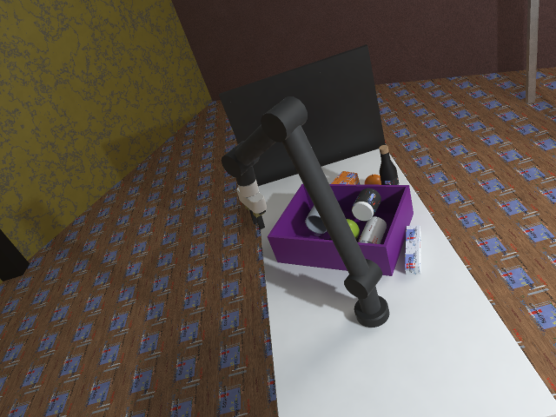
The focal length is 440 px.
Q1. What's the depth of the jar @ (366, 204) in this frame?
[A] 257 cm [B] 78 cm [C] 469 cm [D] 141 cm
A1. [D]

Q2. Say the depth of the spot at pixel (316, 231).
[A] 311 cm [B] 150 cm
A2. [B]

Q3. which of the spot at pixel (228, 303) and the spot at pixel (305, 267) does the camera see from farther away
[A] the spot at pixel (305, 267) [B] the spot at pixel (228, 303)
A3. [B]

